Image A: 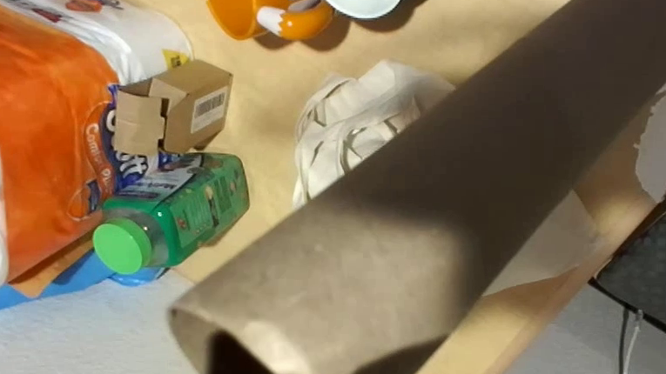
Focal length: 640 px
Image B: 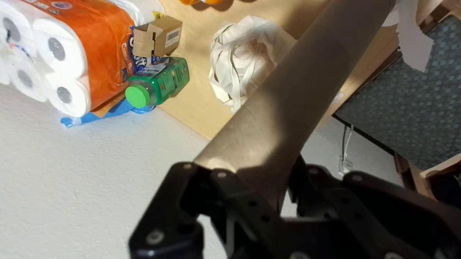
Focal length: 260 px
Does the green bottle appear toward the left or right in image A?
left
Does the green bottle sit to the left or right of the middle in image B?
left
